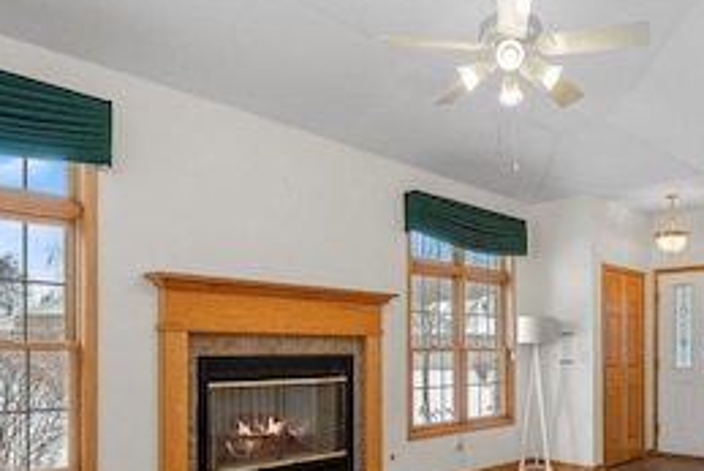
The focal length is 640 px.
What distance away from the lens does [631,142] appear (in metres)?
4.79

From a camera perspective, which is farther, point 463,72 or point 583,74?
point 583,74

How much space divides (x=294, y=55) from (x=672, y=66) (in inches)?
86.2

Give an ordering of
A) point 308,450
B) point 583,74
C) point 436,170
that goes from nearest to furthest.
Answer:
point 583,74
point 308,450
point 436,170

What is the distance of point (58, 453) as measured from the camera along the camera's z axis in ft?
12.3

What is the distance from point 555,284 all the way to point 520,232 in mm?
658

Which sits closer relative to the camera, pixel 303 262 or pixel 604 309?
pixel 303 262

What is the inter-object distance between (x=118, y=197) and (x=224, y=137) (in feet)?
2.59

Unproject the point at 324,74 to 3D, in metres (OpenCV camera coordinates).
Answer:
(-0.09, -0.91, 4.17)

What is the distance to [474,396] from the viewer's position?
5.86 meters

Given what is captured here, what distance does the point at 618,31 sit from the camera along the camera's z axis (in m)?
2.71

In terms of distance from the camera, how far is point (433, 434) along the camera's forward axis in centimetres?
530

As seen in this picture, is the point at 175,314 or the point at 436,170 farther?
the point at 436,170

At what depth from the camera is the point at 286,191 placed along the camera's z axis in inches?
186

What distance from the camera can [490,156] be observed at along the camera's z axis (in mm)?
5341

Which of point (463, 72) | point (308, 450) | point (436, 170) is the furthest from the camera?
point (436, 170)

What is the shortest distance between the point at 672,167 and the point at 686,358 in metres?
2.43

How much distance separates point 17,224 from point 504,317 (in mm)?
4130

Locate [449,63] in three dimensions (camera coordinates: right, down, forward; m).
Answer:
(0.64, -0.97, 3.96)

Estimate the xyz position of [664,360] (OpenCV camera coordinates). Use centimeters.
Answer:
(354, 140, 650)

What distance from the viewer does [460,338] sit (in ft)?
19.1

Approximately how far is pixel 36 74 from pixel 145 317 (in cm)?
136

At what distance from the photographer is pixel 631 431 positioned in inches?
242
